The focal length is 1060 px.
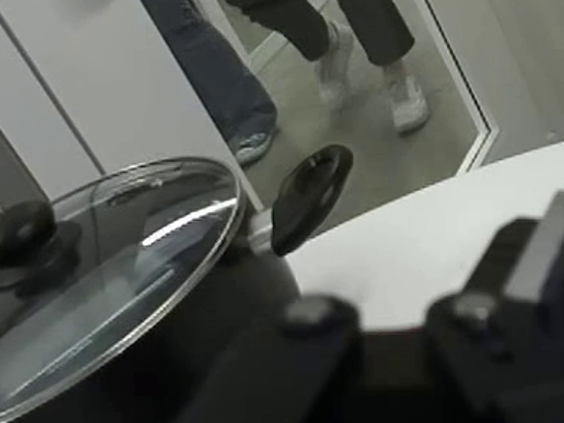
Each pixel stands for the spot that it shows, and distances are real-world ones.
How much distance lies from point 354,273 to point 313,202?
6.73 inches

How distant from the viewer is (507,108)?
78.48 inches

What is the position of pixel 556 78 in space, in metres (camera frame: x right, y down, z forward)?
(0.562, -0.273, 2.122)

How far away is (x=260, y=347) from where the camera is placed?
121 millimetres

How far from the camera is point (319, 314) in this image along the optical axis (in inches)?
4.96

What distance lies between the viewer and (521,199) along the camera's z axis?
28.98 inches

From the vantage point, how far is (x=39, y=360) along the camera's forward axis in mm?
644

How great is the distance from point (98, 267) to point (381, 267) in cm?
19.4

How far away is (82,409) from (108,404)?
13mm

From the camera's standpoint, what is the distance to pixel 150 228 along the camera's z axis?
2.377 ft

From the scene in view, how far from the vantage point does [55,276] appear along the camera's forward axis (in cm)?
66.7

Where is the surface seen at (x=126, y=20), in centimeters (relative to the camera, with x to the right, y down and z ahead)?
(-17.3, -21.8, 124.3)

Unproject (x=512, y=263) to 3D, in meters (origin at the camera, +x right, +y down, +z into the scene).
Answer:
(0.032, 0.007, 0.143)

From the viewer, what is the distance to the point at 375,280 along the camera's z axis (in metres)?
0.754

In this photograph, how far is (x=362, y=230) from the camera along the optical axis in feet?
2.728
